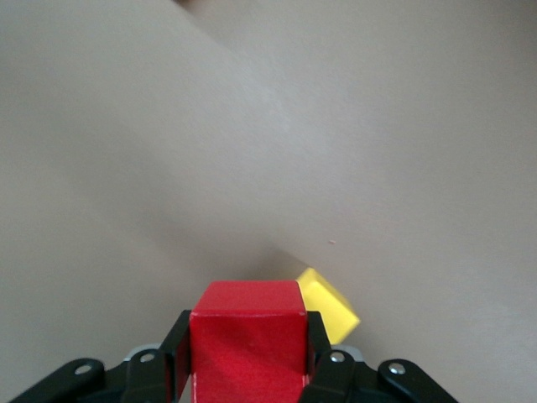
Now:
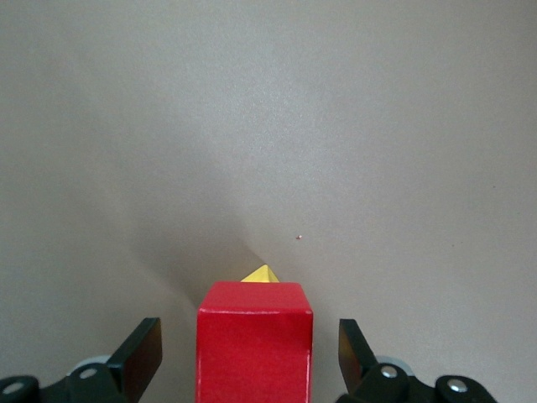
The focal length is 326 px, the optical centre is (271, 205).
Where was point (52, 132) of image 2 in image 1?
[138, 203]
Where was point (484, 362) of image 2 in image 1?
[500, 309]
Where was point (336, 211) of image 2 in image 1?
[359, 217]
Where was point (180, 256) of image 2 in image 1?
[249, 274]
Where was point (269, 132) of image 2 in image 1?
[296, 168]
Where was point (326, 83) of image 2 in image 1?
[331, 121]
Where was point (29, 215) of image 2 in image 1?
[135, 266]
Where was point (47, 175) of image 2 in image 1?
[141, 235]
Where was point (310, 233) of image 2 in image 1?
[343, 238]
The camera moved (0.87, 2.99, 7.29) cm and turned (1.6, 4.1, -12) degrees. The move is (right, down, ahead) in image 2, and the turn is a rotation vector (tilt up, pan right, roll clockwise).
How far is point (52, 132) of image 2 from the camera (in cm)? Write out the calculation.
In image 1: (138, 203)
Lens distortion: small
With the camera's turn undone = (138, 203) rotated by (-1.6, -4.1, 12) degrees = (113, 181)
Disparity in x = 113 - 52 = 61 px
Pixels from centre = 113 - 271 = -158 px
Depth = (focal length * move right - pixels from centre * move ahead) / disparity = (326 * 0.87 - (-158) * 7.29) / 61 = (283.62 - (-1151.82)) / 61 = 1435.44 / 61 = 23.5 cm
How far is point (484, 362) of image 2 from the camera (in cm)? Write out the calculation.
In image 1: (500, 309)
Lens distortion: small
With the camera's turn undone = (500, 309) rotated by (-1.6, -4.1, 12) degrees = (443, 356)
Disparity in x = 443 - 484 = -41 px
Pixels from centre = 443 - 271 = 172 px
Depth = (focal length * move right - pixels from centre * move ahead) / disparity = (326 * 0.87 - 172 * 7.29) / (-41) = (283.62 - 1253.88) / (-41) = -970.26 / (-41) = 23.7 cm
